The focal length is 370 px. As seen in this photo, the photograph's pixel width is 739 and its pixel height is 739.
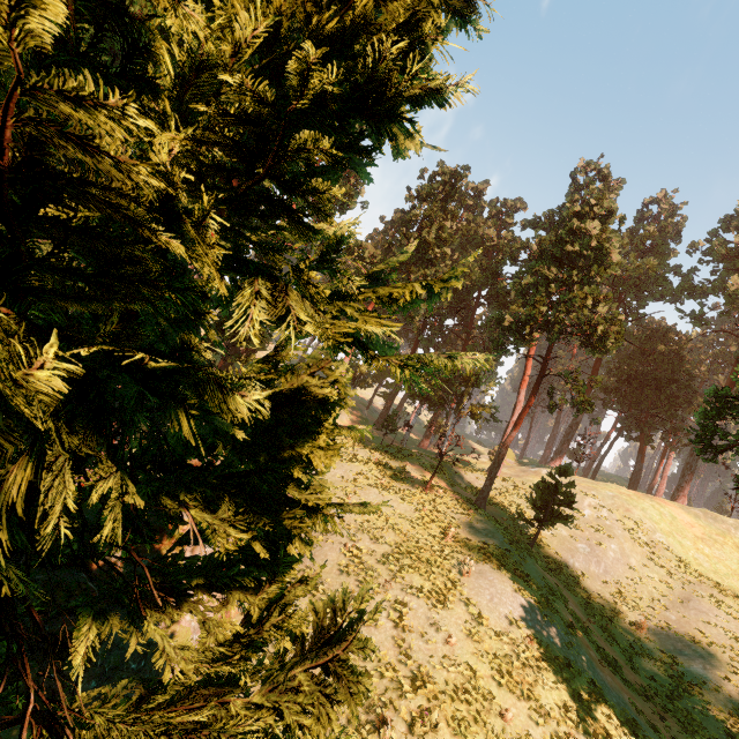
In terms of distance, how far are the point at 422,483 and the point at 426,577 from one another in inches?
386

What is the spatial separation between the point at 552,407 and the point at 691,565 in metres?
16.2

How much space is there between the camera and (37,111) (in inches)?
68.2

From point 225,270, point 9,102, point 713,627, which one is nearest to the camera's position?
point 9,102

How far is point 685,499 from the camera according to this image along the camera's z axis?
38.5 metres

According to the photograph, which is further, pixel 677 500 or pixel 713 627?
pixel 677 500

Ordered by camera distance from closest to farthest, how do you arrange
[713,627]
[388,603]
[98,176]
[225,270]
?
1. [98,176]
2. [225,270]
3. [388,603]
4. [713,627]

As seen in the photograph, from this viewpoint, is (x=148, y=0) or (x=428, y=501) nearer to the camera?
(x=148, y=0)

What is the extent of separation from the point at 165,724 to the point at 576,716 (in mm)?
14660

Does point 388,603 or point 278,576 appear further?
point 388,603

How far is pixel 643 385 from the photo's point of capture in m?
47.1

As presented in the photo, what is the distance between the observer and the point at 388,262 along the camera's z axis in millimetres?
4000

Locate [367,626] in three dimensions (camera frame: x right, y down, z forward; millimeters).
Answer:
(-61, 9083, 13062)

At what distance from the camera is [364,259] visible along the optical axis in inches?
1484

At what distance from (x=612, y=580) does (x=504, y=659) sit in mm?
17525

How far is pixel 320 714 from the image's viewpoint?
395 cm

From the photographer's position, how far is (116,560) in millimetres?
10586

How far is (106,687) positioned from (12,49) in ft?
19.5

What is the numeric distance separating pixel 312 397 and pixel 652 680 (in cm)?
2488

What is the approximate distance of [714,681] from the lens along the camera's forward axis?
61.6ft

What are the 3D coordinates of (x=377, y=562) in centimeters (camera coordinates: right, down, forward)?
(33, 846, 1616)

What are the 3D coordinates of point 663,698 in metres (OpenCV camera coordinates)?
(13.81, 15.43, 17.36)

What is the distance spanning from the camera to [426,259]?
121ft
